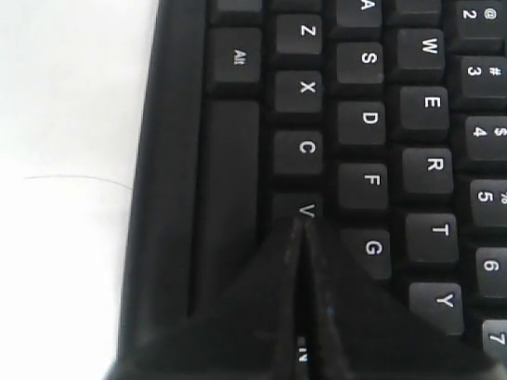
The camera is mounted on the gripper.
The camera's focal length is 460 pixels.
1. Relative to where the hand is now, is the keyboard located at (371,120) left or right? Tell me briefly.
Confirmed: right.
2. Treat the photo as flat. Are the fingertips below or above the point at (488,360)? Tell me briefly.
In the photo, the fingertips are above the point at (488,360).
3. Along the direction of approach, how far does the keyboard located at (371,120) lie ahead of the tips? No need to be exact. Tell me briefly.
Close to 3 cm.
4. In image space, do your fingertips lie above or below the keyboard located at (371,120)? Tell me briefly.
In the 2D image, the fingertips are below the keyboard located at (371,120).
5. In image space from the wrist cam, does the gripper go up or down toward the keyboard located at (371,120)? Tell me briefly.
Up from the camera's view.
